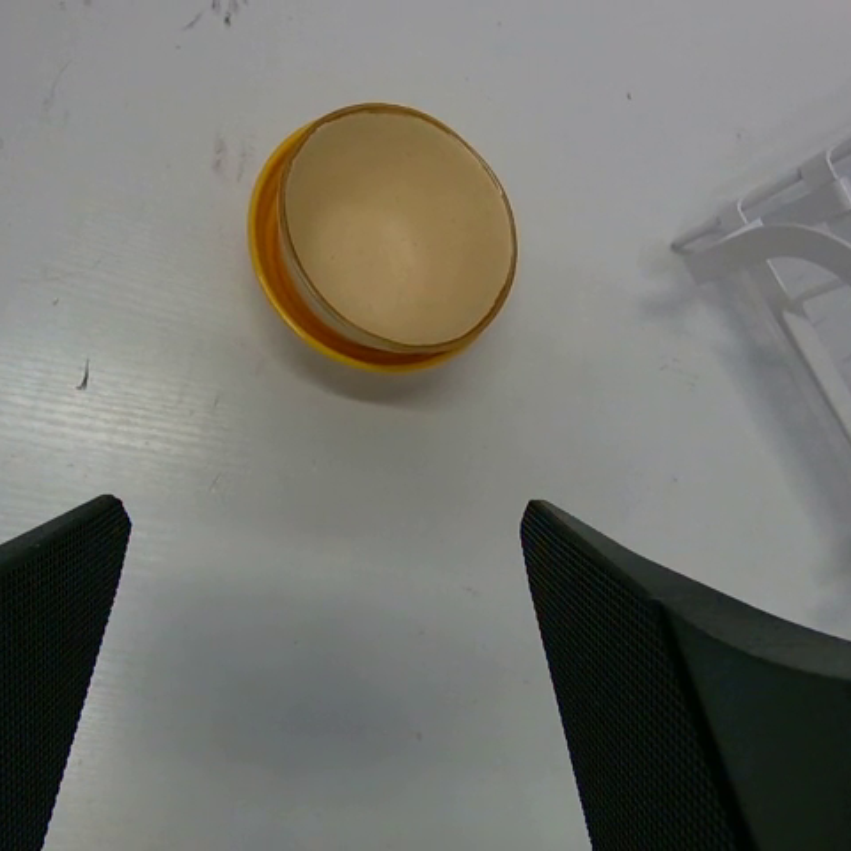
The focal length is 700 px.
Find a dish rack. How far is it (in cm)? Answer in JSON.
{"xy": [821, 240], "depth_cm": 27.6}
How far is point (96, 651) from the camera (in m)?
0.134
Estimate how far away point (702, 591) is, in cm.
9.5
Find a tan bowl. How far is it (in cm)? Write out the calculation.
Pixel: (380, 220)
Opposite edges: (293, 326), (471, 148)
Size in the image = √((471 − 293)² + (326 − 148)²) = 252 px
True size ≈ 11.7 cm
Distance = focal length × true size ÷ size in the image = 700 × 11.7 ÷ 252 = 32.5 cm
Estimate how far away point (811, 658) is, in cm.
6.6
